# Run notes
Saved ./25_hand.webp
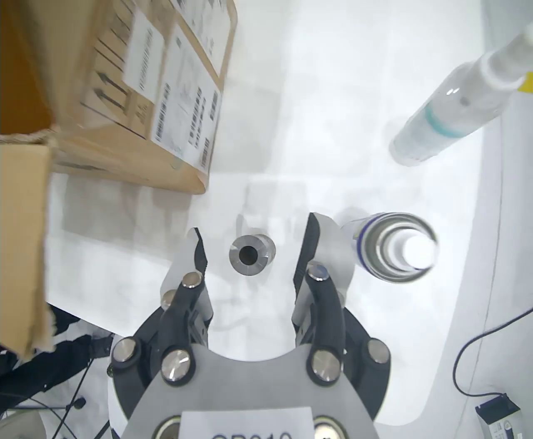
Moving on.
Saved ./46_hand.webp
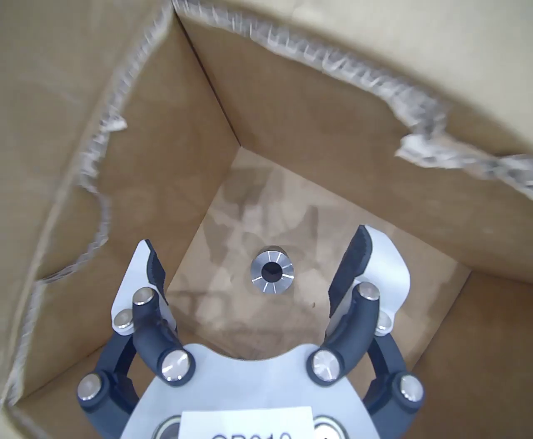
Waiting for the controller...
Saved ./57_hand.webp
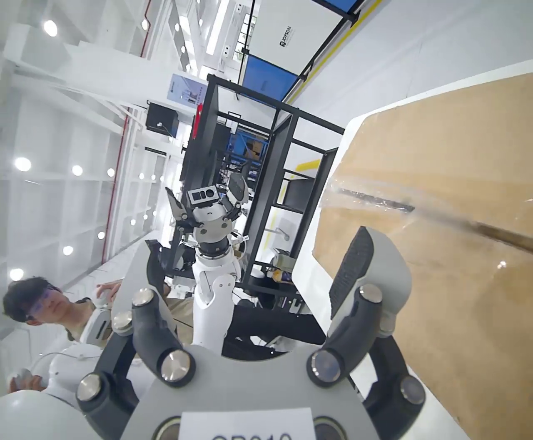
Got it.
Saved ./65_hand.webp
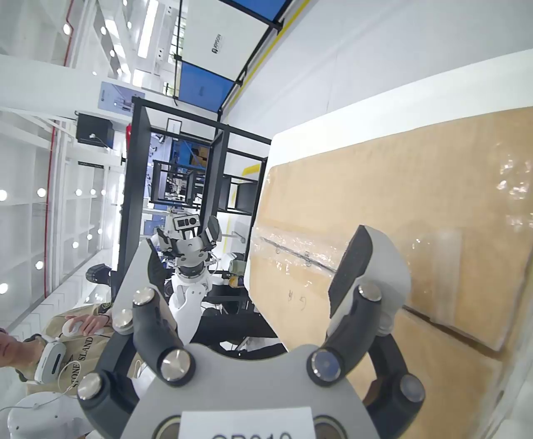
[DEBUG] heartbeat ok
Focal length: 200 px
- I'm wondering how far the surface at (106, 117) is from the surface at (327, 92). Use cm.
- Best guess: 331.5 cm.
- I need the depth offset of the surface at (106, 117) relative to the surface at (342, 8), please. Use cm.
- Roughly 167.2 cm farther from the camera.
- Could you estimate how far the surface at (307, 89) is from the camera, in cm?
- About 157.0 cm.
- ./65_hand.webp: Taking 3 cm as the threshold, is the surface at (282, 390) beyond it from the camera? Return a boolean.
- True
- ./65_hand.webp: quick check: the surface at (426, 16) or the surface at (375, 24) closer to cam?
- The surface at (426, 16), by the look of it.
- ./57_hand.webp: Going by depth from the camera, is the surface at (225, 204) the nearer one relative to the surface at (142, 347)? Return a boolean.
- False
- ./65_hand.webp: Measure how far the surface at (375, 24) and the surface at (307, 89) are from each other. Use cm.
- Somewhere around 60.1 cm.
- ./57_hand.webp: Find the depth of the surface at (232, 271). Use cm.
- Its depth is about 43.9 cm.
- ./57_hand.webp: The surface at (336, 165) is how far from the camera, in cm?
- The depth is 66.4 cm.
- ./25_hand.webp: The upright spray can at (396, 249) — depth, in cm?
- 10.5 cm from the camera.
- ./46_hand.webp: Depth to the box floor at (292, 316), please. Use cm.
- Somewhere near 23.0 cm.
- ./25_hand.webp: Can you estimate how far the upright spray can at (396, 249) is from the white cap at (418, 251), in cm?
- Close to 1.0 cm.
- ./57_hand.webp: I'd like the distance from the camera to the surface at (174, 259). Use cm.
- Looks like 77.8 cm.
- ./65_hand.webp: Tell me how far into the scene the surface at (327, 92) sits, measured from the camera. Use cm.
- Depth: 135.9 cm.
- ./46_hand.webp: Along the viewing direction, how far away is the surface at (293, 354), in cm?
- The camera is 6.8 cm from the surface at (293, 354).
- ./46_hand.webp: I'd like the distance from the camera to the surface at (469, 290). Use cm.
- I'd estimate 19.8 cm.
